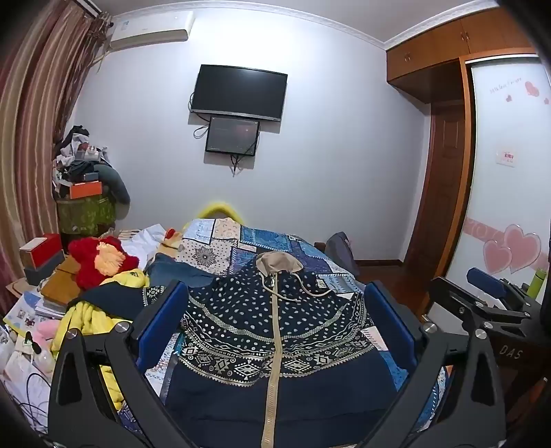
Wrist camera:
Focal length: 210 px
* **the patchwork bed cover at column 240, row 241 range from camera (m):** 0.95
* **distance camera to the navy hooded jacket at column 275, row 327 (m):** 0.47
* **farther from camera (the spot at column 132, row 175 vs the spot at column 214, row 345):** spot at column 132, row 175
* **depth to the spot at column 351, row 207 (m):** 1.97
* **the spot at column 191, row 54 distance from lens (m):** 1.30
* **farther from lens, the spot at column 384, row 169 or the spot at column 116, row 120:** spot at column 384, row 169
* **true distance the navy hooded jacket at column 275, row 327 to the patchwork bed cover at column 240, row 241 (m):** 0.53
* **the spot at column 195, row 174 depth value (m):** 1.63
